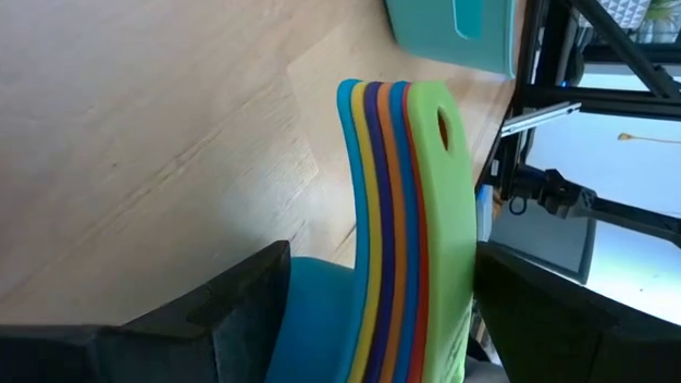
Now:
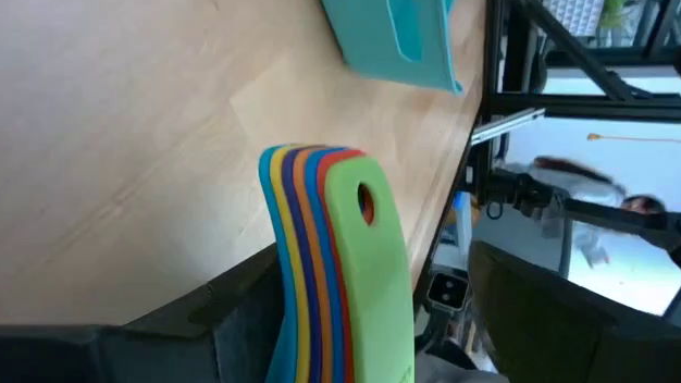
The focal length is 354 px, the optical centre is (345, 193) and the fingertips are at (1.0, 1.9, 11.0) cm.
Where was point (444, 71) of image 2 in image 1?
[503, 48]
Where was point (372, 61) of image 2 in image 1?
[423, 38]
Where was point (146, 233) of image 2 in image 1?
[201, 199]
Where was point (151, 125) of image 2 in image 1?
[217, 85]
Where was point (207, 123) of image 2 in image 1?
[265, 89]
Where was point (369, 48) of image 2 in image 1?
[422, 24]
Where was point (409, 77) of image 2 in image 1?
[459, 57]
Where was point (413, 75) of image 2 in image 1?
[465, 54]
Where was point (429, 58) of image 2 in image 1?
[487, 34]
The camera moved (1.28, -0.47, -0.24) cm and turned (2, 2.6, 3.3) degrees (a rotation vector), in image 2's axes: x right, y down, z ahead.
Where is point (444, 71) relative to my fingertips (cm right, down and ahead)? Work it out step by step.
Same point in image 1: (503, 48)
Lens distortion: small
Corrected for the turn = (503, 48) rotated by (-2, -2.6, -3.3) degrees = (474, 57)
Shift in x = 474 - 444 = 30 px
Pixels from centre = 474 - 345 = 129 px
Depth = (focal length × move right - pixels from centre × move ahead) / shift = (354 × 1.28 - 129 × (-0.24)) / 30 = (453.12 - (-30.96)) / 30 = 484.08 / 30 = 16.1 cm
Right of the camera = (x - centre x) × depth / focal length = (444 - 345) × 16.1 / 354 = 4.5 cm
Down from the camera = (y - centre y) × depth / focal length = (71 - 193) × 16.1 / 354 = -5.5 cm
Offset = (right, down, depth) - fingertips = (4.5, -5.5, 16.1) - (1.0, 1.9, 11.0) = (3.5, -7.4, 5.1) cm
Would the fingertips close on that exact spot? no
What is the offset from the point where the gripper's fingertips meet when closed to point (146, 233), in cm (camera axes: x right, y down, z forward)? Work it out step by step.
Same point in image 1: (201, 199)
Lens distortion: small
Corrected for the turn = (201, 199) rotated by (-2, -2.6, -3.3) degrees = (183, 221)
Shift in x = 183 - 146 = 37 px
Pixels from centre = 183 - 345 = -162 px
Depth = (focal length × move right - pixels from centre × move ahead) / shift = (354 × 1.28 - (-162) × (-0.24)) / 37 = (453.12 - 38.88) / 37 = 414.24 / 37 = 11.2 cm
Right of the camera = (x - centre x) × depth / focal length = (146 - 345) × 11.2 / 354 = -6.3 cm
Down from the camera = (y - centre y) × depth / focal length = (233 - 193) × 11.2 / 354 = 1.3 cm
Offset = (right, down, depth) - fingertips = (-6.3, 1.3, 11.2) - (1.0, 1.9, 11.0) = (-7.3, -0.6, 0.2) cm
Would the fingertips close on that exact spot? no
